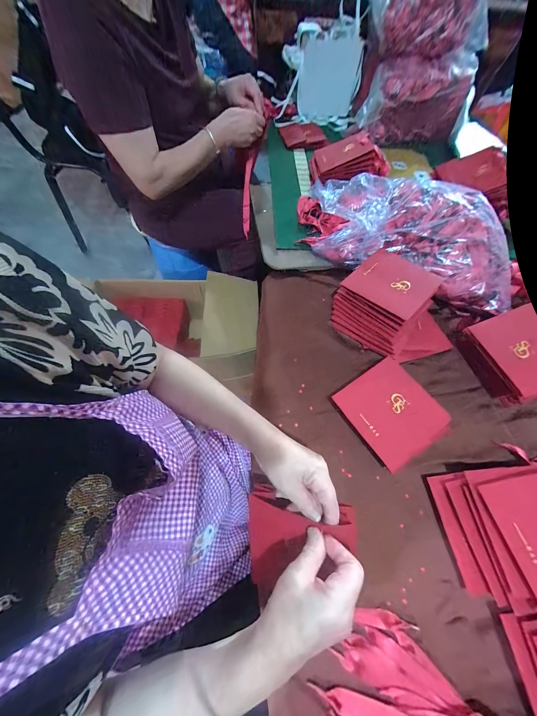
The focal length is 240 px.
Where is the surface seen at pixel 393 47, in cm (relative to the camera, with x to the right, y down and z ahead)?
(36.5, -90.7, 71.3)

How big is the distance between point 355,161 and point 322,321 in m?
0.454

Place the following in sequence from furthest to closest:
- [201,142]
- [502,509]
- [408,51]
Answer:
[408,51] → [201,142] → [502,509]

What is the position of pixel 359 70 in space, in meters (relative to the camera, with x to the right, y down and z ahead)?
(0.304, -0.957, 0.812)

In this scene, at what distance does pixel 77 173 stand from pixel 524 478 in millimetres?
1964

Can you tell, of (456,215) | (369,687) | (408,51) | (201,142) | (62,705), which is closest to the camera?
(62,705)

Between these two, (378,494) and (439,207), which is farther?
(439,207)

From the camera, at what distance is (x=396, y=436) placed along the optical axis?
1.273 ft

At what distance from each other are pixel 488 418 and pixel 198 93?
37.45 inches

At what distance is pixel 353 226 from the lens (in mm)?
493

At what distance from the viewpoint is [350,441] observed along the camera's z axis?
41.4 cm

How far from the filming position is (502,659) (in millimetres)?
304

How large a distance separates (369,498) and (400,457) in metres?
0.080

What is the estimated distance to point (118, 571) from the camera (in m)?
0.208

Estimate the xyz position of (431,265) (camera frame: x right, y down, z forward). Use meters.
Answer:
(0.331, -0.188, 0.496)

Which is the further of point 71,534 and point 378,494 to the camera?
point 378,494

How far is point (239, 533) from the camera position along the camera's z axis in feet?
1.379

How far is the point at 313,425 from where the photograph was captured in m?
0.425

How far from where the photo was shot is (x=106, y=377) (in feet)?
0.781

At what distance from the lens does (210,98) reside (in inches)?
24.49

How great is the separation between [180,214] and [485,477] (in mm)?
931

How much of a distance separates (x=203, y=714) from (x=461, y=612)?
32.9 cm

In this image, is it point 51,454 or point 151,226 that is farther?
point 151,226
